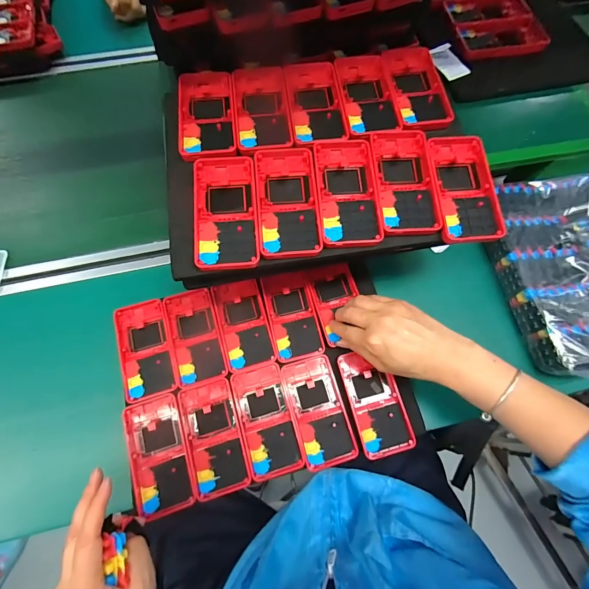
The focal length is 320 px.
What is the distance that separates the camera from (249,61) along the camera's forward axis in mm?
462

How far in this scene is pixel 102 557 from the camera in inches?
10.71

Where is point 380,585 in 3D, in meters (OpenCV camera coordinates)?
(0.078, 0.263, 0.290)

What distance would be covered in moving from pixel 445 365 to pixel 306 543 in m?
0.285

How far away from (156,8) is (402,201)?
0.358 m

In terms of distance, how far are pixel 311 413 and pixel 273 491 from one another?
78.8 cm

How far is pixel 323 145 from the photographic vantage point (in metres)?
0.357

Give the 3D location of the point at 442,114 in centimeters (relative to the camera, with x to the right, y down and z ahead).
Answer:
(17.5, -21.3, 38.1)

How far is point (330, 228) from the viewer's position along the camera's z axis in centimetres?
32.7

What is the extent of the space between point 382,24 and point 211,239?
403 millimetres

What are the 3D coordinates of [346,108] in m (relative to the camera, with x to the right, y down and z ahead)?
(0.061, -0.220, 0.380)

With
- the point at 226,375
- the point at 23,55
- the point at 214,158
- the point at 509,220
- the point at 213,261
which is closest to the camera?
the point at 213,261

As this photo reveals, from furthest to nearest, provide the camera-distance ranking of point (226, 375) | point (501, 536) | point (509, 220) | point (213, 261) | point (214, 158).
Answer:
point (501, 536) → point (509, 220) → point (226, 375) → point (214, 158) → point (213, 261)

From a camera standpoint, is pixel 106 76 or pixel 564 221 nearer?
pixel 564 221

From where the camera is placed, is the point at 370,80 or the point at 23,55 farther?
the point at 23,55

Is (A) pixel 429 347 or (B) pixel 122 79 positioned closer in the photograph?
(A) pixel 429 347

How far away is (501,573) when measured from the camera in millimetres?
420

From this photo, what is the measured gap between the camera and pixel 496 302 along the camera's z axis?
46.4 centimetres

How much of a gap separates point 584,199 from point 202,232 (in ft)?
1.796

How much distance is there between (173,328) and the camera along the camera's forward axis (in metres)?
0.422

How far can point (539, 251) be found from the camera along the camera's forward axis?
440 mm

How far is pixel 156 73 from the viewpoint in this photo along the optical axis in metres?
0.689

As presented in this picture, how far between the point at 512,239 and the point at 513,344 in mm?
146
